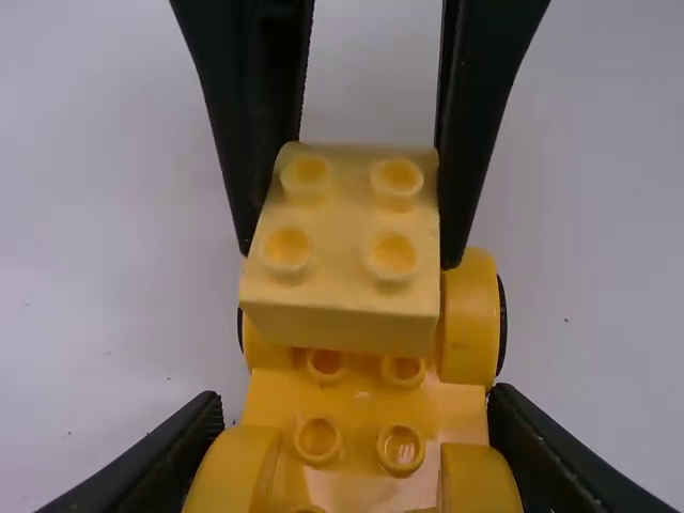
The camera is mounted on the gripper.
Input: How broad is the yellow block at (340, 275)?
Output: About 3.1 cm, judging by the image.
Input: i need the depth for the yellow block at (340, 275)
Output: That's 6.8 cm.
